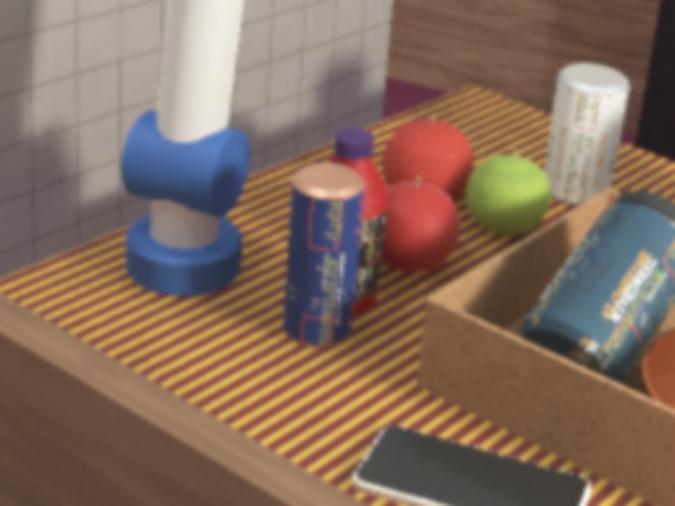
**Question:** What's the distance to the jar seen at (618, 285) from the camera position?
A) 304.7 cm
B) 102.8 cm
C) 177.0 cm
**Answer:** B) 102.8 cm

**Question:** How far does the phone seen at (473, 486) sit from pixel (235, 193)?
A) 10.3 cm
B) 18.5 cm
C) 59.1 cm
D) 33.0 cm
**Answer:** D) 33.0 cm

**Question:** Say the depth of the phone seen at (473, 486).
A) 15.7 cm
B) 96.3 cm
C) 52.7 cm
D) 28.8 cm
**Answer:** B) 96.3 cm

